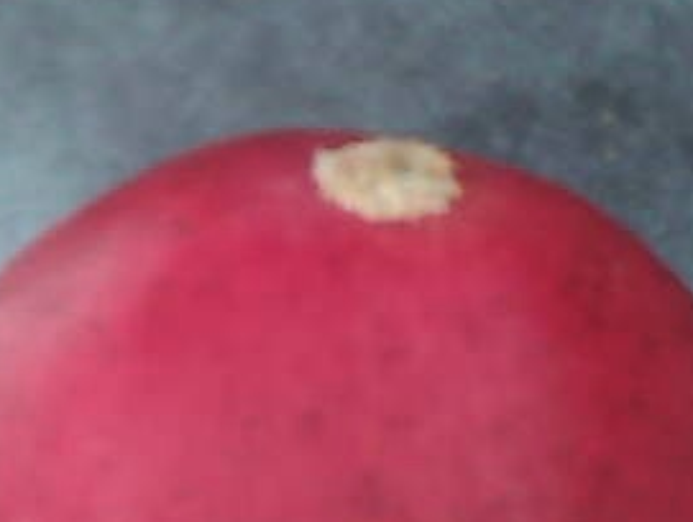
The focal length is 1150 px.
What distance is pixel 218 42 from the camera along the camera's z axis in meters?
0.131

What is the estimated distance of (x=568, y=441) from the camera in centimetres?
6.8

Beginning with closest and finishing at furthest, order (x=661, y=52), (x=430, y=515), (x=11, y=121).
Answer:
(x=430, y=515) → (x=661, y=52) → (x=11, y=121)

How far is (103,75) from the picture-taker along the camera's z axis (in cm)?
13.6

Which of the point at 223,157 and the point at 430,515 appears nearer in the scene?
the point at 430,515

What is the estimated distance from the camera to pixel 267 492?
0.209 ft

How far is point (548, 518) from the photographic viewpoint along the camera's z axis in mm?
65

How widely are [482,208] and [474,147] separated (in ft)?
0.160

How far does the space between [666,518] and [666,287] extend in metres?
0.019

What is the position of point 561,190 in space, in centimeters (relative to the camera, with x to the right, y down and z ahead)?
(1.6, -0.5, 8.9)

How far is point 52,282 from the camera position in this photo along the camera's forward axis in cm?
7.7

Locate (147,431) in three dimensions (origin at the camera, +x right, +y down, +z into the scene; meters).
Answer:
(-0.011, 0.010, 0.066)

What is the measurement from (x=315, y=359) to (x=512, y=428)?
0.012 metres

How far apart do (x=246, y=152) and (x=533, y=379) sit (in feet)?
0.096

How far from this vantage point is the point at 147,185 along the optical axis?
8.4 centimetres

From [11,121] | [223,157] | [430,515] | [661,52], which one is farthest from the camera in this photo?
[11,121]

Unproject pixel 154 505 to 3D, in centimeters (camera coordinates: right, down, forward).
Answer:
(-1.1, 1.3, 6.4)

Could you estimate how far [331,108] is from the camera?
13.1 cm

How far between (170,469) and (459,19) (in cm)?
7.3

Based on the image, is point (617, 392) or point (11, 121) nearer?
point (617, 392)

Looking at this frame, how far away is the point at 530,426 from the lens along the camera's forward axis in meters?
0.068

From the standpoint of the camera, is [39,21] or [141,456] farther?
[39,21]
